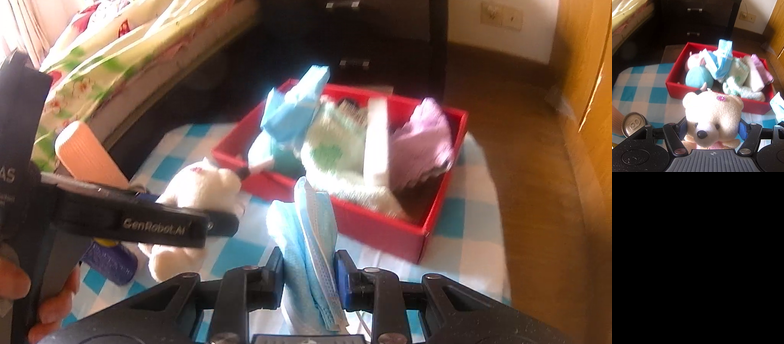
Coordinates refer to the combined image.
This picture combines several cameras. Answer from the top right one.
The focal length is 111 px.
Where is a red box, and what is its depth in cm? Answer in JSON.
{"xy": [680, 90], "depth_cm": 25.8}
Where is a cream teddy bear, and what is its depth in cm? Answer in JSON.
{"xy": [712, 116], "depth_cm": 11.3}
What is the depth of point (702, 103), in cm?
12.3
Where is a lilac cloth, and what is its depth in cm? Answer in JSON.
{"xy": [762, 67], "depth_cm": 31.9}
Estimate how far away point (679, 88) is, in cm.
24.9
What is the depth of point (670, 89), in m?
0.260
